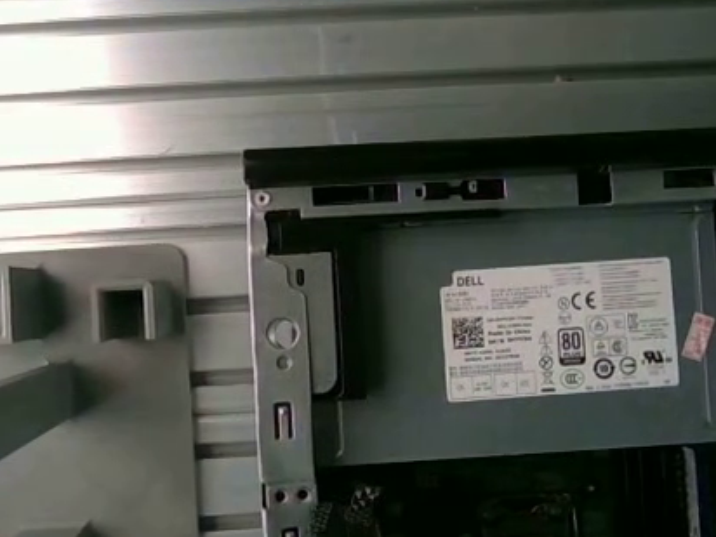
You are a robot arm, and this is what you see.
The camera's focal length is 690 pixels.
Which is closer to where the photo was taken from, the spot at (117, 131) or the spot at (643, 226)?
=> spot at (643, 226)
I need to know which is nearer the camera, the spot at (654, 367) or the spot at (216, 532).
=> spot at (654, 367)
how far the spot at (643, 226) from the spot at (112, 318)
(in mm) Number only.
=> 244
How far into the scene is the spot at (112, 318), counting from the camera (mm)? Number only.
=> 338
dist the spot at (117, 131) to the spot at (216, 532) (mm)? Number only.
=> 227
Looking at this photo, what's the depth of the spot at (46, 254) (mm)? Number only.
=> 362
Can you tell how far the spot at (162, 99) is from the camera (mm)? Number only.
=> 374
